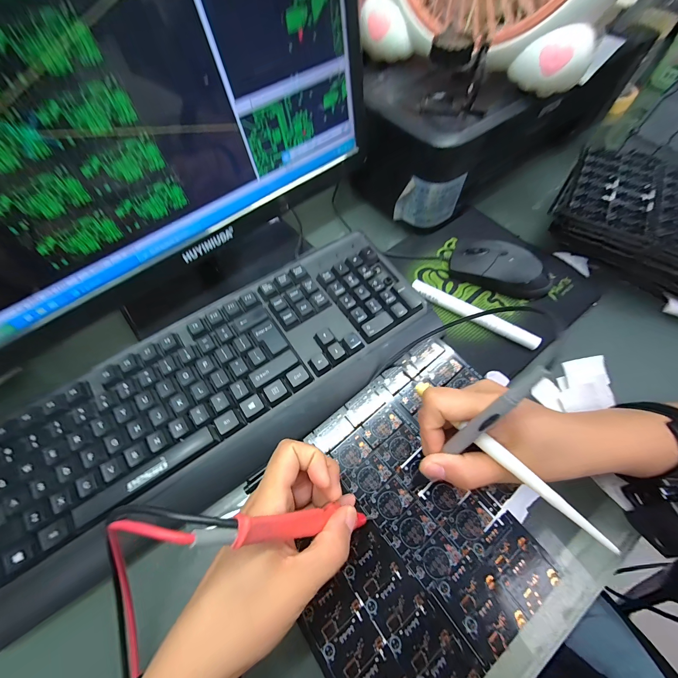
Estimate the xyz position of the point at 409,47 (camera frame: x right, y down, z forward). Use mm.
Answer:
(81, -337, 344)

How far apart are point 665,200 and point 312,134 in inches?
15.55

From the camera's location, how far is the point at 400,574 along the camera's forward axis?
0.216 meters

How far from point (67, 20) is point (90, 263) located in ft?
0.504

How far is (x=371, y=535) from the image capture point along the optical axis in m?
0.228

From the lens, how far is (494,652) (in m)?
0.195

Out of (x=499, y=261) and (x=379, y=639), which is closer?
(x=379, y=639)

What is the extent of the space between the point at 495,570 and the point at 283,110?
0.418 meters

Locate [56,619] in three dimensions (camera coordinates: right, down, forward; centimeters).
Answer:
(-22.1, 21.9, 23.2)

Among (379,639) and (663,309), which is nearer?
(379,639)

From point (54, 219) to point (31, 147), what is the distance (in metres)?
0.046

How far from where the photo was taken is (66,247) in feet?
0.766

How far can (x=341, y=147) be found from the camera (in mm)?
338

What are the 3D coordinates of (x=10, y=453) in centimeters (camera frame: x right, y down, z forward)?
(-26.7, 9.3, 24.2)

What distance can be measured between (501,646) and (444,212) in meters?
0.409

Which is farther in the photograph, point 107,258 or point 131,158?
point 107,258

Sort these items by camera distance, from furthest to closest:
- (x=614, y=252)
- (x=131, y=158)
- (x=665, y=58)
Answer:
(x=665, y=58) → (x=614, y=252) → (x=131, y=158)

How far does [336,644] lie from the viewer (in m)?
0.199

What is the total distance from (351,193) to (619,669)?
0.675 meters

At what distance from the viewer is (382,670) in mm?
192

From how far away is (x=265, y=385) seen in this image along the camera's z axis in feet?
0.894

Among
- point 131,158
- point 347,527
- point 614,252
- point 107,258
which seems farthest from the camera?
point 614,252

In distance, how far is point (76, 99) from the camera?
19.2 cm
